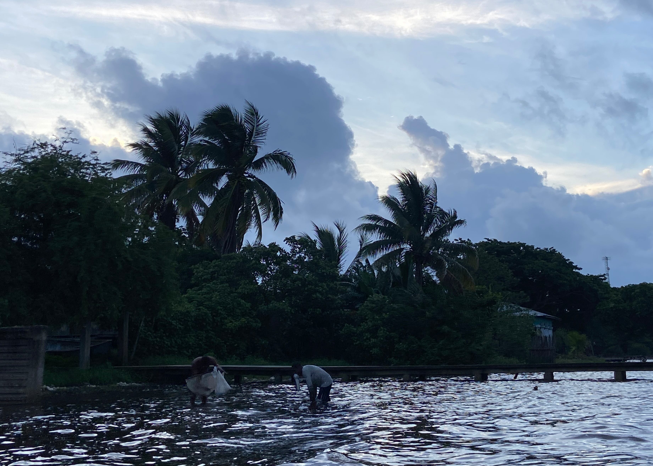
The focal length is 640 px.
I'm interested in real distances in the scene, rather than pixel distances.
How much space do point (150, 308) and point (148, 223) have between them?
387 cm

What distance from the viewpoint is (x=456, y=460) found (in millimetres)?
9977

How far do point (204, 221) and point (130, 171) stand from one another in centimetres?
869

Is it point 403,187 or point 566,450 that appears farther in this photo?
point 403,187

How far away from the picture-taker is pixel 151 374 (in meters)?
29.4

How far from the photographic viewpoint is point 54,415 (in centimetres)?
1630

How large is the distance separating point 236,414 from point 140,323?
16.7m

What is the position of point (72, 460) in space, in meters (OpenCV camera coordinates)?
(-4.00, 3.59, 10.16)

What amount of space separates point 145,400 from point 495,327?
83.4 feet

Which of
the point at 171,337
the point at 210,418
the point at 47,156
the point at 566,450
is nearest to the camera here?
the point at 566,450

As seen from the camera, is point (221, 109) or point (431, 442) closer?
point (431, 442)

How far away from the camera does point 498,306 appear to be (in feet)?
137

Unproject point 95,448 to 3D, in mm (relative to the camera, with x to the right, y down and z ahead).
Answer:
(-4052, 3794, 11312)

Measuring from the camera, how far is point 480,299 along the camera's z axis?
38.1 meters

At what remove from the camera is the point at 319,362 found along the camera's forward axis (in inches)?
1496

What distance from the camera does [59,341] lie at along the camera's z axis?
105ft

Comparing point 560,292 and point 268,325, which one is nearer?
point 268,325

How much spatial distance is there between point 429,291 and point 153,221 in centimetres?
1724

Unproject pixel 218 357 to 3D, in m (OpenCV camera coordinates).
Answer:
(-6.23, 7.18, 37.09)

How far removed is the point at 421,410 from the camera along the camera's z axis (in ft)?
57.1

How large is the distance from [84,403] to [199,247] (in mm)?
28984

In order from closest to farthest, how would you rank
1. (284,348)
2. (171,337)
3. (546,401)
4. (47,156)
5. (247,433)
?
(247,433) < (546,401) < (47,156) < (171,337) < (284,348)

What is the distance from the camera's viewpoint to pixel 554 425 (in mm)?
13797
